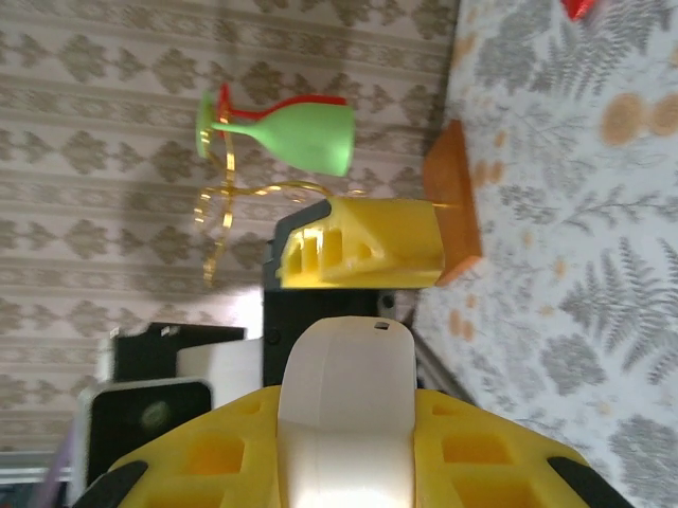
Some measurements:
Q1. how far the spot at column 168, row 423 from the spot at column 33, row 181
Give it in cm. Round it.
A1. 69

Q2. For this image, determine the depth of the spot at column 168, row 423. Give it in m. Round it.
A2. 0.14

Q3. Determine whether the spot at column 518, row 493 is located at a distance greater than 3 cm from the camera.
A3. Yes.

